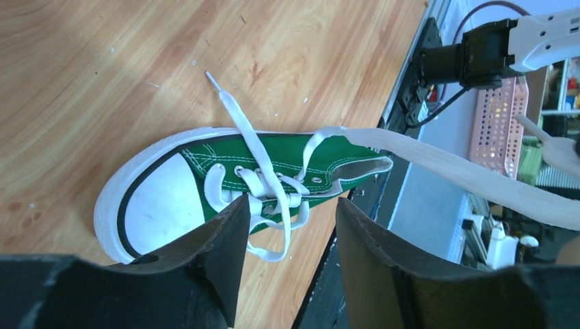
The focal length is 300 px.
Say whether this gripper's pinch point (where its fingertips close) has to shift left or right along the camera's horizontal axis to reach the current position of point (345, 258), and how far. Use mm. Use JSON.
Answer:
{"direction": "right", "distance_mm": 21}

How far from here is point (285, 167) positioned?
250 mm

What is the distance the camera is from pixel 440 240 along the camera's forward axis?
26.56 inches

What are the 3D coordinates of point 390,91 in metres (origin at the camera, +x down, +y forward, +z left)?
(-0.118, 0.458, -0.148)

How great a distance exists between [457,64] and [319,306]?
0.414 metres

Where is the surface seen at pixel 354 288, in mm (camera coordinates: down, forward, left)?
(42, 102, -20)

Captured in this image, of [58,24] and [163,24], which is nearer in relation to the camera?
[58,24]

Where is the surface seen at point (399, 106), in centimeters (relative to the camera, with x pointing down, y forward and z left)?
(-10.0, 48.4, -17.1)

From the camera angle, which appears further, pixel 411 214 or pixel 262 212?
pixel 411 214

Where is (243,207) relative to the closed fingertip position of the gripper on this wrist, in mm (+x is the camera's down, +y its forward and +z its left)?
(0, -22, 21)

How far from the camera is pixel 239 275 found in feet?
0.394

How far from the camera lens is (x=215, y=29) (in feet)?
0.789

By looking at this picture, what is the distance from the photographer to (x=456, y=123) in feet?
2.289

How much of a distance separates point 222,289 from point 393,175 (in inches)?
16.97

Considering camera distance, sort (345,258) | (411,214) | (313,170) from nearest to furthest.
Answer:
(345,258)
(313,170)
(411,214)

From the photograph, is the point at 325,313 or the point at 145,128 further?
the point at 325,313

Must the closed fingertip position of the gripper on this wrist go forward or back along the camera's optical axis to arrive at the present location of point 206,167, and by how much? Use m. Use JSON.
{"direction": "forward", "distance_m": 0.053}

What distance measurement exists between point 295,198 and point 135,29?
16.3 centimetres

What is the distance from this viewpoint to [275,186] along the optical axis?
0.719ft

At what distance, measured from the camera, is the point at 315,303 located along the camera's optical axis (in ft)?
1.191

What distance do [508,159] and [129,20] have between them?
2.880 feet

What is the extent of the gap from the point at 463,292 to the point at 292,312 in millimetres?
326

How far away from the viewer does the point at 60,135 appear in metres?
0.174

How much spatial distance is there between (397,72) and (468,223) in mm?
529

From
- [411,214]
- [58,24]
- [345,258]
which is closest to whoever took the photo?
[345,258]

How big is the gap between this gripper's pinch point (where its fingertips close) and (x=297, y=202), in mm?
81

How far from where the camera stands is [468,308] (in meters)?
0.043
